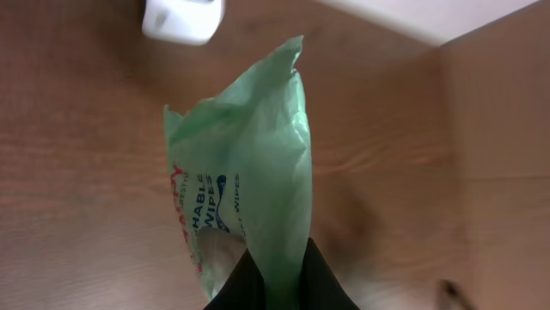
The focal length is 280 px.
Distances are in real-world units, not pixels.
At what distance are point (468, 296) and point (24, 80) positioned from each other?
1.048m

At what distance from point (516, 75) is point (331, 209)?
0.647m

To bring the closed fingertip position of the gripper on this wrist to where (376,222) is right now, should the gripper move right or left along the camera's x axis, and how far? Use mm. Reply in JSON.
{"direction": "right", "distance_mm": 204}

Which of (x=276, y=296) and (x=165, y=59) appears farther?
(x=165, y=59)

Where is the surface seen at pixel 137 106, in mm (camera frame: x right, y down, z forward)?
(-169, -59, 334)

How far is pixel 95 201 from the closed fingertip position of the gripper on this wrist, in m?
0.284

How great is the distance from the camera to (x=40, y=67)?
0.932 ft

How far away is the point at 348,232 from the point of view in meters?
0.519

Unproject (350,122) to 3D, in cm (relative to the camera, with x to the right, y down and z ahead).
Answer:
(14.4, -6.5, 55.3)

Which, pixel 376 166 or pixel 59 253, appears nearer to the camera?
pixel 59 253

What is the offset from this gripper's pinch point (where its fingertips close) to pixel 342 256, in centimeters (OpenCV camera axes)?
(11.8, 14.8, 40.8)

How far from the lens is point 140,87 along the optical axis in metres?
0.338

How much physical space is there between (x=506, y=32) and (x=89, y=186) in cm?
99.2

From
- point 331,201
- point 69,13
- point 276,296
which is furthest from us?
point 331,201

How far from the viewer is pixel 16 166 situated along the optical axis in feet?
0.874

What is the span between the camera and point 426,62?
77.2 cm

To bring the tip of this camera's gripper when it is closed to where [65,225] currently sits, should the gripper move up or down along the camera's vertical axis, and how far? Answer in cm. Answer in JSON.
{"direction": "down", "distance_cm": 3.8}

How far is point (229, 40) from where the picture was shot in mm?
415

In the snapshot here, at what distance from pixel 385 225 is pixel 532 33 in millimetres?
623

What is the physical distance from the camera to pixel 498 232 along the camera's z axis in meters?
0.746

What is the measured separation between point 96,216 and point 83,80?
0.491 feet

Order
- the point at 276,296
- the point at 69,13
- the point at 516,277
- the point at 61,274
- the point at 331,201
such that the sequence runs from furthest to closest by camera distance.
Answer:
the point at 516,277 → the point at 331,201 → the point at 69,13 → the point at 61,274 → the point at 276,296

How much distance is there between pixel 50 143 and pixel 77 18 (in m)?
0.142

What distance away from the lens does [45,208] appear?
27.5 centimetres

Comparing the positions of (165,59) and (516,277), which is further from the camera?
(516,277)

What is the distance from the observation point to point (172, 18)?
313 millimetres

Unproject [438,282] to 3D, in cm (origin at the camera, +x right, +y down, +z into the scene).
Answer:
(40.2, 31.7, 68.9)
